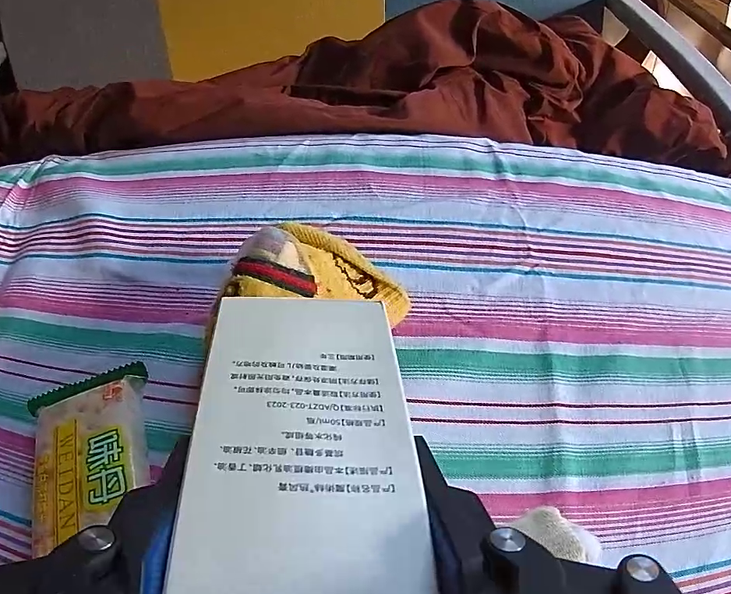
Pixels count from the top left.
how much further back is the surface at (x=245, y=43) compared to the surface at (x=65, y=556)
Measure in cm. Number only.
65.2
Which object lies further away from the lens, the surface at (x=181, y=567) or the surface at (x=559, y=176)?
surface at (x=559, y=176)
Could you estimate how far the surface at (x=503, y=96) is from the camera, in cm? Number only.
40.6
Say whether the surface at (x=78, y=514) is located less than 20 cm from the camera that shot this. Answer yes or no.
Yes.
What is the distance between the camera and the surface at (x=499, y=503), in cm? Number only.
17.1
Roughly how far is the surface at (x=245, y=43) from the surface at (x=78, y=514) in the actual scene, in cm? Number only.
77.7
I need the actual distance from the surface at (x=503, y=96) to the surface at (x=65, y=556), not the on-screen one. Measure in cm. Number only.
45.3
